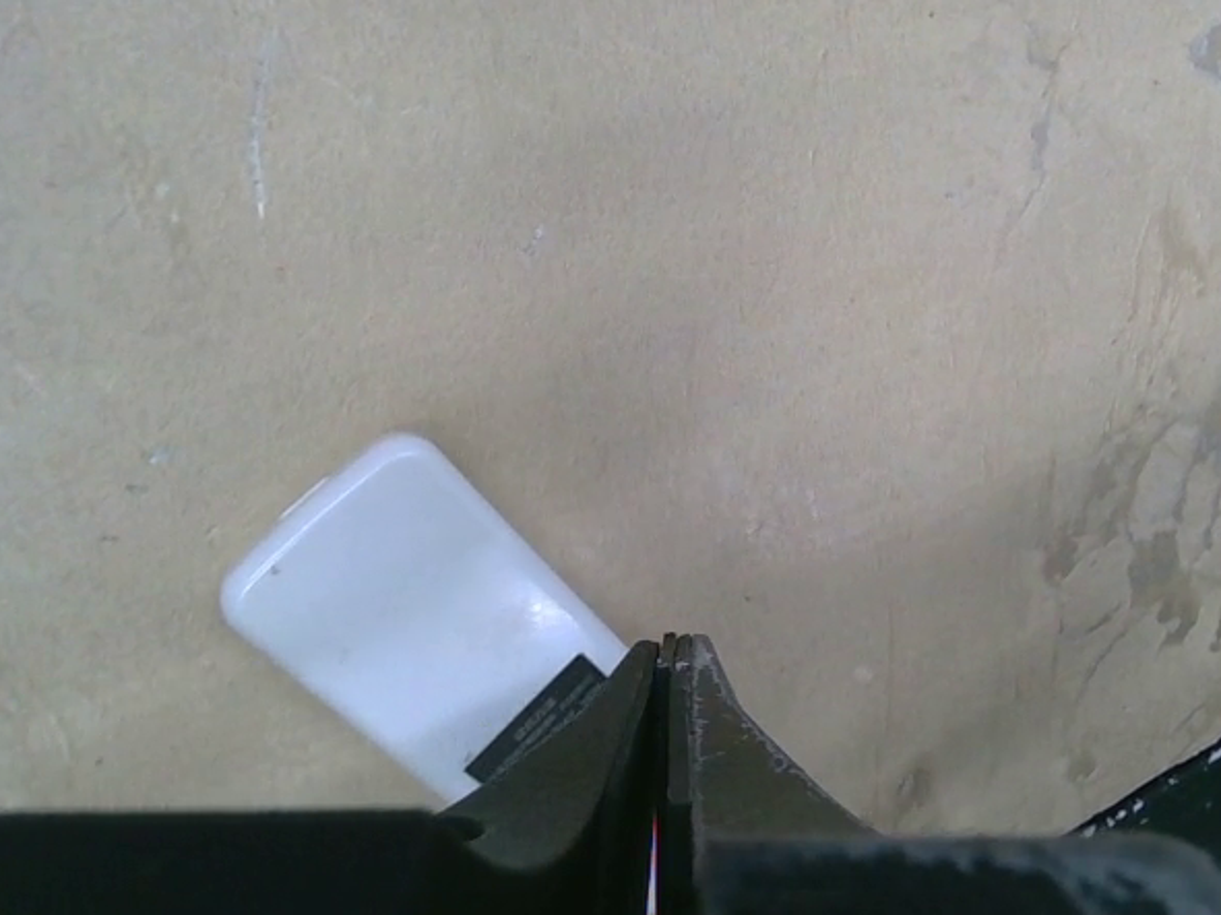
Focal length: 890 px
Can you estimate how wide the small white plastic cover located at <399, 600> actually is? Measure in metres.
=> 0.066 m
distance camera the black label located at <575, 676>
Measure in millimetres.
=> 206 mm
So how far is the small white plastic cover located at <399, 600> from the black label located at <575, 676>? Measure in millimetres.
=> 44 mm
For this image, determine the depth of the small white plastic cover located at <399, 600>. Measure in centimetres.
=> 18.6 cm
